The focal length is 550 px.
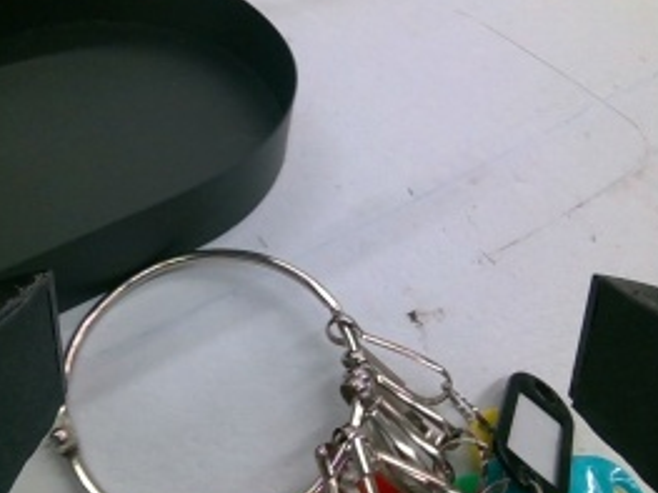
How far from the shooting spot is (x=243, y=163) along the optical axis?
0.17 metres

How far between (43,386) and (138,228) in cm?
8.3

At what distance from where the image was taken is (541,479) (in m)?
0.14

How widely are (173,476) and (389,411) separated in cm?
6.0

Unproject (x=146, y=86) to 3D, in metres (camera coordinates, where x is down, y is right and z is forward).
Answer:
(-0.071, -0.081, 0.235)

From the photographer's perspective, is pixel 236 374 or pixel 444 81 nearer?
pixel 236 374

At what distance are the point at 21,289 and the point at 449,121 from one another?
0.21 metres

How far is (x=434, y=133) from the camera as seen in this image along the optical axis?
0.815 feet

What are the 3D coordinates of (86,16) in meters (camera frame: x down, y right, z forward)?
(-0.110, -0.115, 0.248)

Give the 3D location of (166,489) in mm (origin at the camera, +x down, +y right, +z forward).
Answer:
(63, -42, 135)

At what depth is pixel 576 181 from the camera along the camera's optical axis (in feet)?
0.80

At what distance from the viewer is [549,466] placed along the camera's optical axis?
0.14 metres

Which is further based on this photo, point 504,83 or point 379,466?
point 504,83

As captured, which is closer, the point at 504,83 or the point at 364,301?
the point at 364,301

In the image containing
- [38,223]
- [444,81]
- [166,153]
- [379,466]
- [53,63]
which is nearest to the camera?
[379,466]

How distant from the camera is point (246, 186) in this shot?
0.608 ft

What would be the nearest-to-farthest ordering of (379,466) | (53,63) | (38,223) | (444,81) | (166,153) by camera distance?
(379,466), (38,223), (166,153), (53,63), (444,81)

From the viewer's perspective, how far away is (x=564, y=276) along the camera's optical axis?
0.681 feet

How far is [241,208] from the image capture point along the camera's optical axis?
19.2 cm

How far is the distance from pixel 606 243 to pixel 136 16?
23.0 cm

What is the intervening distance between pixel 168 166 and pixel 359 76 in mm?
110

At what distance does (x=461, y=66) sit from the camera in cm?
28.7

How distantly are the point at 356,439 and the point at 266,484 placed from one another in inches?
1.12
